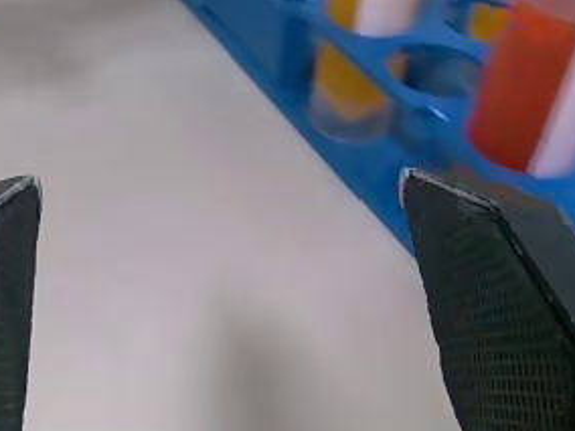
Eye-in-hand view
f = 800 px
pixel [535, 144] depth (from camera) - 8.1 in.
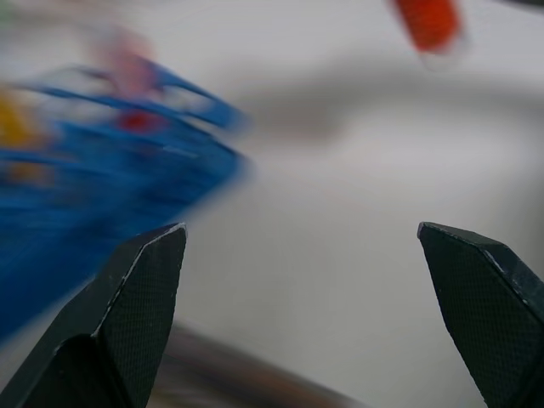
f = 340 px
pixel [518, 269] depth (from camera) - 2.6 in.
